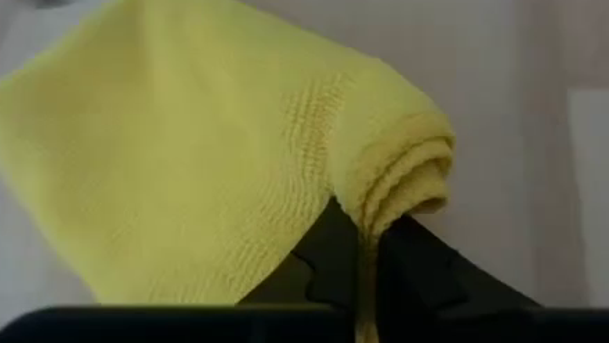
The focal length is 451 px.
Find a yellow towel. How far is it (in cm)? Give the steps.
Pixel: (200, 155)
Edge pixels: (61, 256), (348, 48)
Span in the image = √((348 - 61)² + (256 - 48)²) = 354 px
Actual span ≈ 12.1 cm
Distance = focal length · actual span / span in the image = 451 · 12.1 / 354 = 15.4 cm
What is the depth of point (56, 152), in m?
0.165
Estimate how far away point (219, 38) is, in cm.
15.9
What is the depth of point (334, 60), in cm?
13.4
